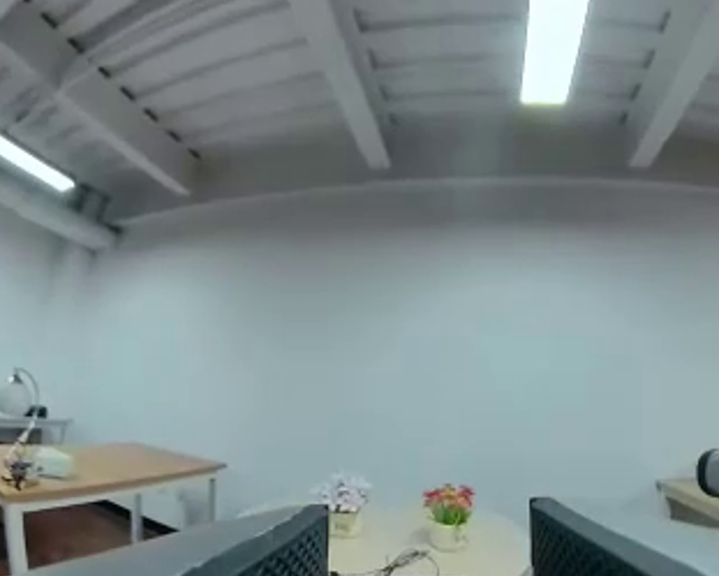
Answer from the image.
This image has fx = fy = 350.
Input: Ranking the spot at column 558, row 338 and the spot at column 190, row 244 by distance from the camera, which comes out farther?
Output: The spot at column 190, row 244
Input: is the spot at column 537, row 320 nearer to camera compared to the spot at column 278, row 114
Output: Yes
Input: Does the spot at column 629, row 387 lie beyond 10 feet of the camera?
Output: No
